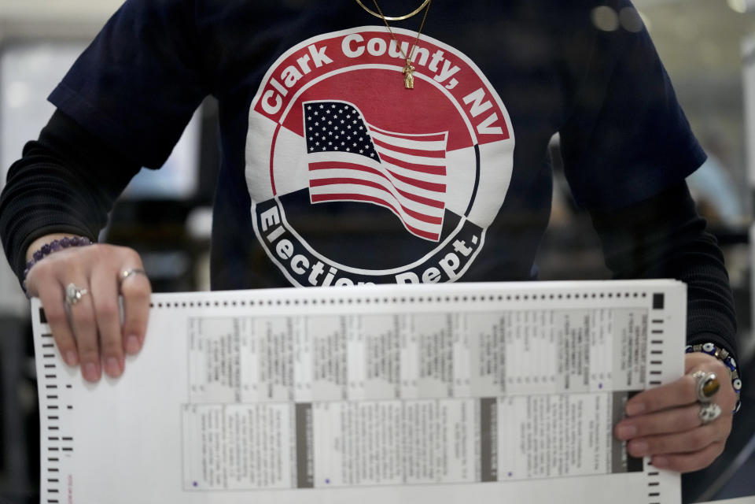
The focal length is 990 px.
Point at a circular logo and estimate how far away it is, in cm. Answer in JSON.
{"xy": [377, 157], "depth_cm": 77.1}
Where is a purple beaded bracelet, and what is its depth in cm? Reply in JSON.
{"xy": [54, 249], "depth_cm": 75.3}
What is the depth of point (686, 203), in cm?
84.1
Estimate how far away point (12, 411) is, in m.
0.984
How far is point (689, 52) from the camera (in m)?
0.852
